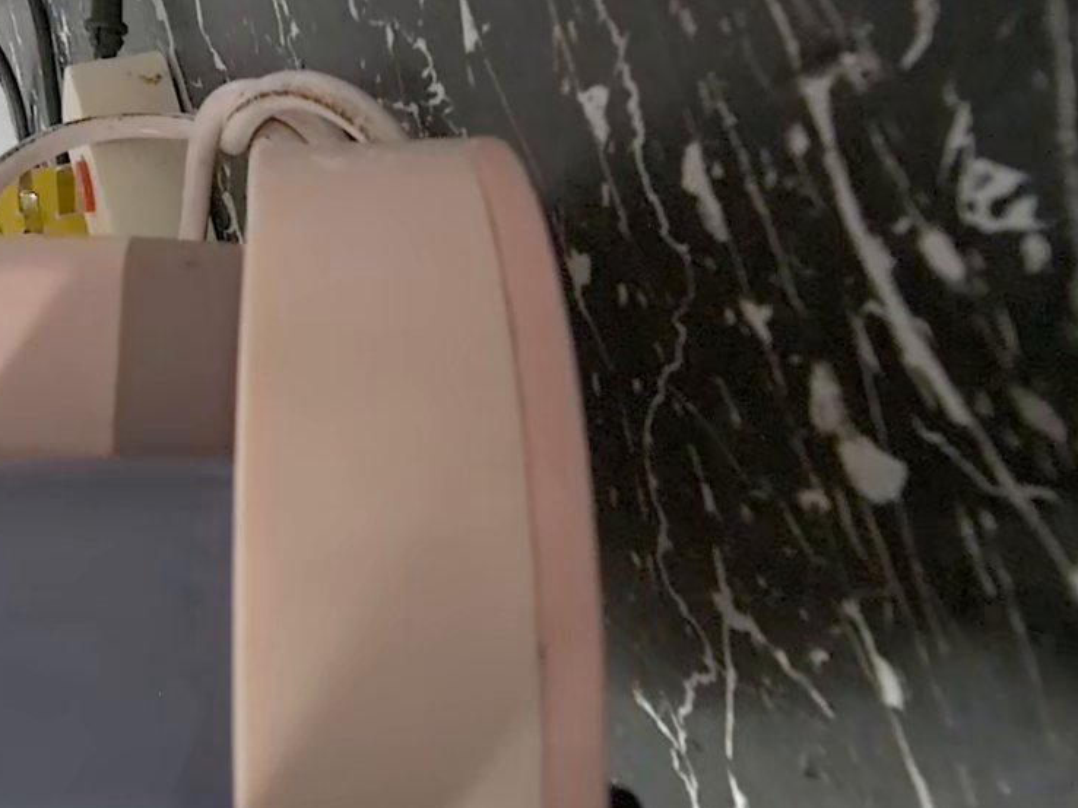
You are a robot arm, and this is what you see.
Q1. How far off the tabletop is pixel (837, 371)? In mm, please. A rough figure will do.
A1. Its height is 0 mm.

